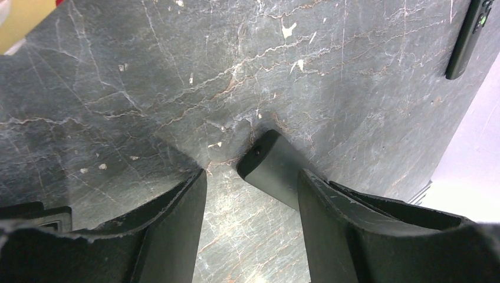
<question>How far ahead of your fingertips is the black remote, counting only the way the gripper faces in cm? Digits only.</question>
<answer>21.2</answer>
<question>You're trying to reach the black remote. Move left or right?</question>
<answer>right</answer>
